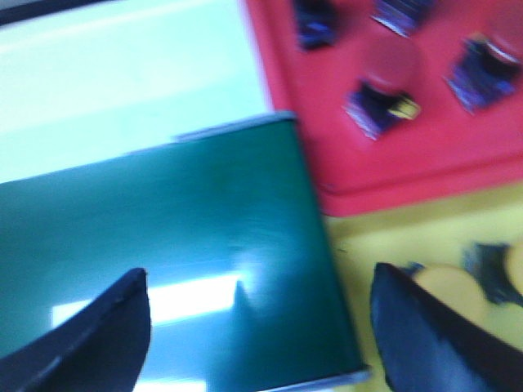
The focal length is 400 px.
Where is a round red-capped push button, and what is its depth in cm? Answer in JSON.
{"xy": [393, 59], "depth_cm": 24.8}
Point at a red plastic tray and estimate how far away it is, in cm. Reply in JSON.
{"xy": [451, 151], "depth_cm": 30.9}
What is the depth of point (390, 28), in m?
0.335
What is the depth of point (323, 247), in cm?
23.5
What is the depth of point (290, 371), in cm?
22.0
